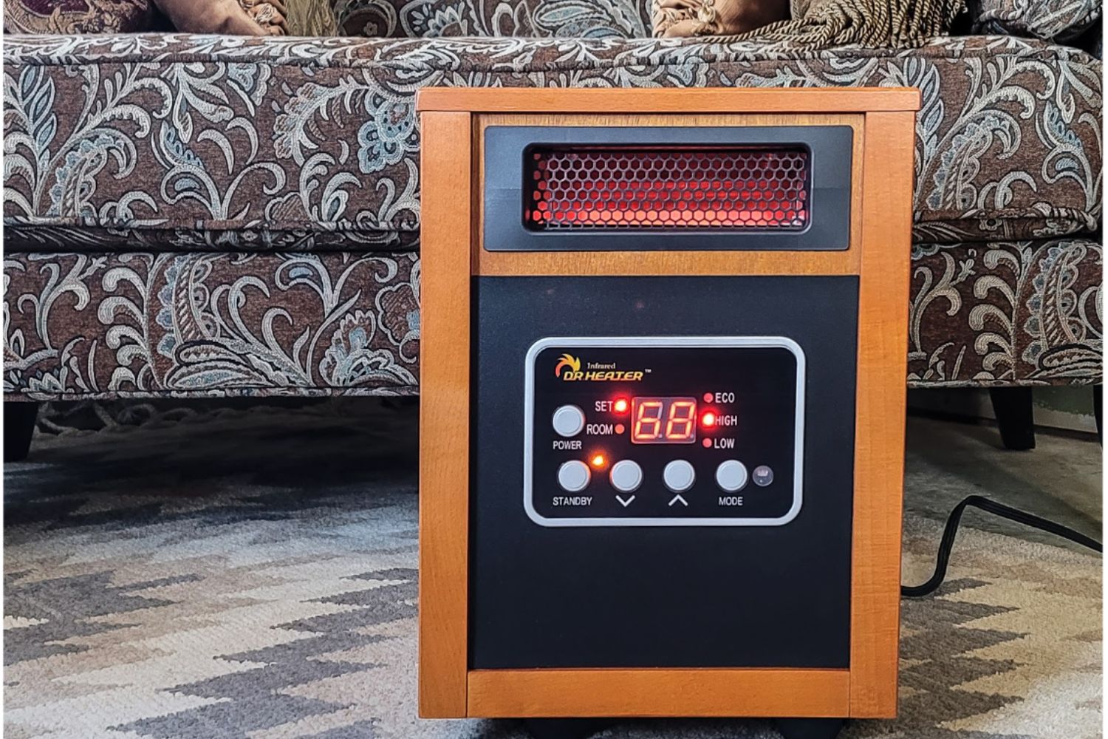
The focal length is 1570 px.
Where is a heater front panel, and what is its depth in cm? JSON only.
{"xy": [668, 555], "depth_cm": 98.5}
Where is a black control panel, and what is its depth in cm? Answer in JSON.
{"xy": [662, 432], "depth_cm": 98.5}
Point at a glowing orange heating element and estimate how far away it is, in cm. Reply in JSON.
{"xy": [668, 188], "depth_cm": 98.6}
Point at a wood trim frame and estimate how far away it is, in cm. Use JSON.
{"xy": [873, 408], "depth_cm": 97.3}
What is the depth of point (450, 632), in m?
0.98
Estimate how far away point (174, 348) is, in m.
1.39
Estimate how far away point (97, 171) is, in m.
1.37
